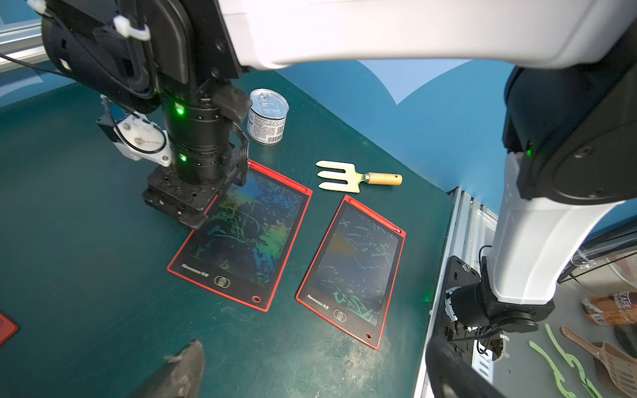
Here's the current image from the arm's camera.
Along the gripper's pointing direction, the wooden handle at (379, 178) lies ahead of the fingertips by 40 cm.
The alignment correction needed for the can at (268, 111) in the end effector's frame is 8 cm left and 7 cm up.
To line up with the wooden handle at (379, 178), the gripper must shift right.
Along the tool axis, the can at (268, 111) sits beyond the tool tip by 37 cm.
